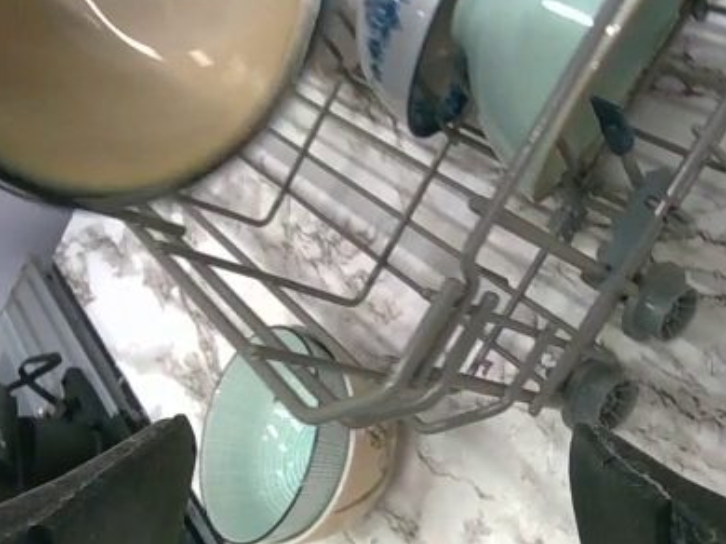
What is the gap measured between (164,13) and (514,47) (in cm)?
11.5

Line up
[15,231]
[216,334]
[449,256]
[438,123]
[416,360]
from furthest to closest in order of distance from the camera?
[15,231] → [216,334] → [449,256] → [438,123] → [416,360]

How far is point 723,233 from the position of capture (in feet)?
1.021

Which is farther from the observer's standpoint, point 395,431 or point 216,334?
point 216,334

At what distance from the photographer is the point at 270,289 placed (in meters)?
0.509

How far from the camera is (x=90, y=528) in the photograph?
0.329ft

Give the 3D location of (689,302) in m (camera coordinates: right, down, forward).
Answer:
(0.139, 0.013, 0.303)

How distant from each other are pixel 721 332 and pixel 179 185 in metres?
0.237

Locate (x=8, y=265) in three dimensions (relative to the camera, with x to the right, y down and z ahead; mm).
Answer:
(-379, -5, 804)

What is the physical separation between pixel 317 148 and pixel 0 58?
34.3cm

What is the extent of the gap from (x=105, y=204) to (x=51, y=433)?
1.503 ft

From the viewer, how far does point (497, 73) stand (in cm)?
24.8

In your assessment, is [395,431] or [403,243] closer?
[395,431]

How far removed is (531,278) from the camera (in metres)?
0.363

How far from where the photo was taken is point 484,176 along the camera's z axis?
0.411m

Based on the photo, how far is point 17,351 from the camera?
2.546ft

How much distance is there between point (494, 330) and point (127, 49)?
0.737 ft

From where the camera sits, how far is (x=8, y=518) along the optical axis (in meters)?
0.094

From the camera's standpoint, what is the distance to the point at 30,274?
80.0cm

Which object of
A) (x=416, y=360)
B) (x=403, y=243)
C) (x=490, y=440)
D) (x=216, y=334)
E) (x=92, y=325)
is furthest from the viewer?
(x=92, y=325)

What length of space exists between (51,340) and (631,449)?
0.710 meters

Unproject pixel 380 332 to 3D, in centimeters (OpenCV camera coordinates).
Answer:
(1.1, 3.6, 43.3)

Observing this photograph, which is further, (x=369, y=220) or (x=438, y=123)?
(x=369, y=220)
